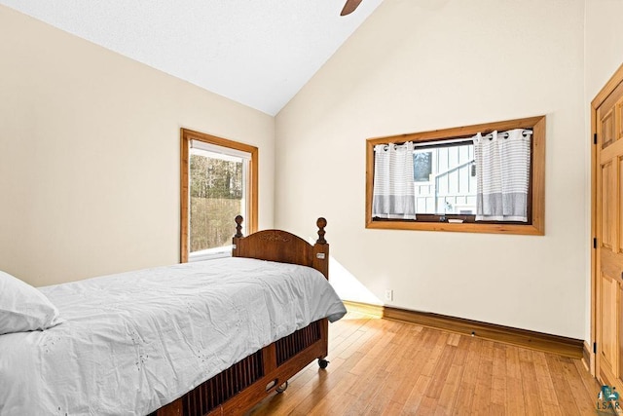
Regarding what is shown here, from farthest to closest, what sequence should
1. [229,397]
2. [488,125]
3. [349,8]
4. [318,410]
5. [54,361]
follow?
[488,125] → [349,8] → [318,410] → [229,397] → [54,361]

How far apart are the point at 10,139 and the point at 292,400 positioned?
8.18ft

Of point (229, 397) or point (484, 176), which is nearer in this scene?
point (229, 397)

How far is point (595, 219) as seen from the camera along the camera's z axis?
239 cm

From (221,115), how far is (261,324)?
2634 millimetres

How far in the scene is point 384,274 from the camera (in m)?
3.64

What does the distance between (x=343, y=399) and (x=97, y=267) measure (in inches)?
82.9

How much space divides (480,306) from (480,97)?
199 centimetres

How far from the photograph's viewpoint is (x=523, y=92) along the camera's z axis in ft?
9.61

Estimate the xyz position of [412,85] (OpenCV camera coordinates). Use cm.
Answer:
(107, -130, 347)

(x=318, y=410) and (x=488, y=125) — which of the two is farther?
(x=488, y=125)

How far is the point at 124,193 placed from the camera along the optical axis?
9.11ft

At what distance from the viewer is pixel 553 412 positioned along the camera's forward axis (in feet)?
6.50

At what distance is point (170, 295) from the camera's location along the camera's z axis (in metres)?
1.59

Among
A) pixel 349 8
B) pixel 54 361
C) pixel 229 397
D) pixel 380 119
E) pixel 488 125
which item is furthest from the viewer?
pixel 380 119

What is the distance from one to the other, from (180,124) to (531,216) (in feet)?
11.2

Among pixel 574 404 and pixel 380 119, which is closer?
pixel 574 404

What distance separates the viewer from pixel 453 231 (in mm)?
3260

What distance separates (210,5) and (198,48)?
424mm

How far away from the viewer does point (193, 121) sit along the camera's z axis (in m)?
3.37

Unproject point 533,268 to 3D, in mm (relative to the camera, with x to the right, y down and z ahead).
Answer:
(1965, 533, 2891)

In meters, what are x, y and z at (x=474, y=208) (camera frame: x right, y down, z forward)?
(1.62, 0.00, 3.25)

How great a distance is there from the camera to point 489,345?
296 centimetres
